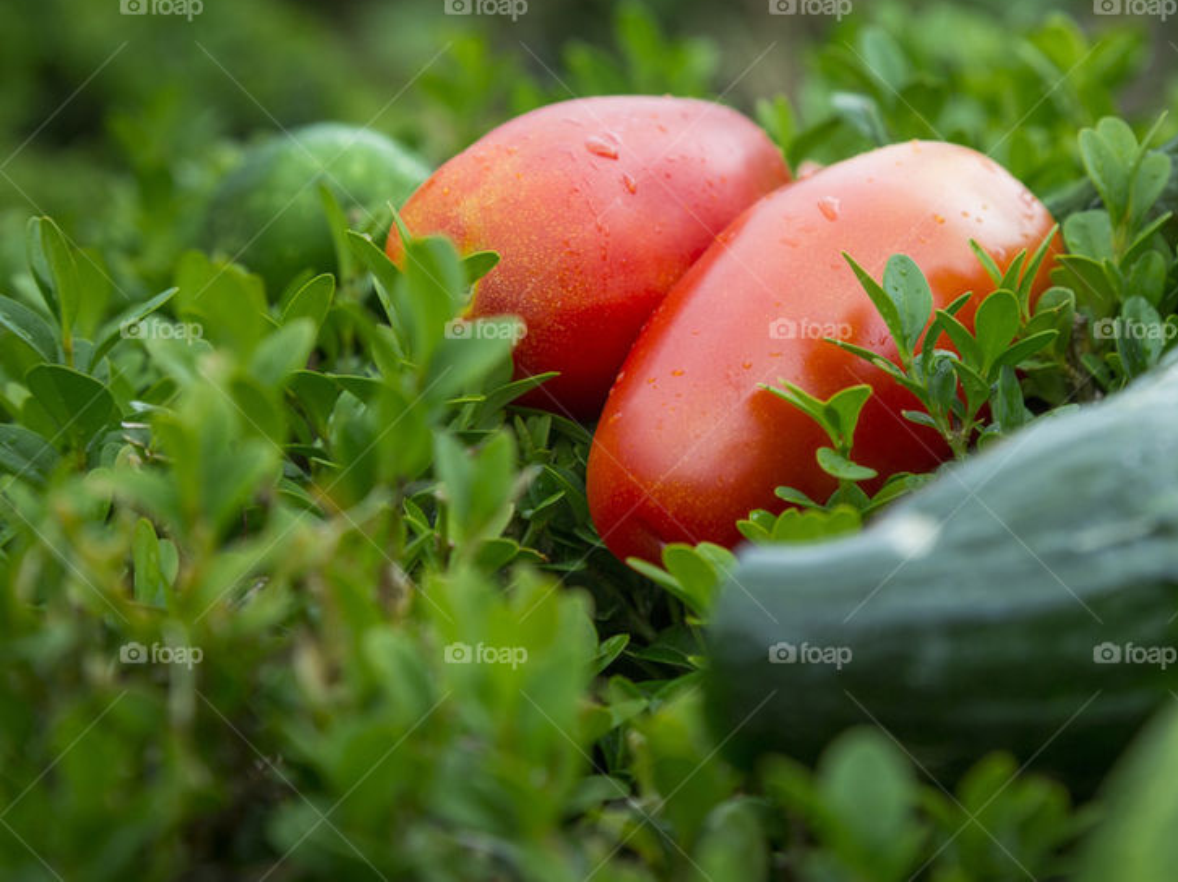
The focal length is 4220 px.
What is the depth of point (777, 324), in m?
0.645
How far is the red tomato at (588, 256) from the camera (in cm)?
66.9
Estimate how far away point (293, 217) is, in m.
0.726
